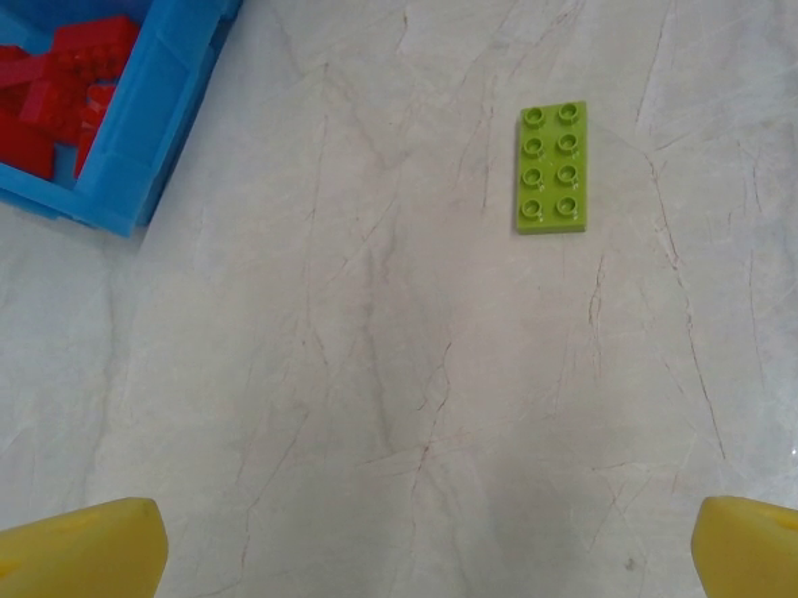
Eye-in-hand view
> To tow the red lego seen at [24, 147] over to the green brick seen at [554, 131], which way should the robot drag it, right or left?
Right.
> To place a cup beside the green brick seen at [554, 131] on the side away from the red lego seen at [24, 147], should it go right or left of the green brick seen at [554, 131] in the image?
Right.
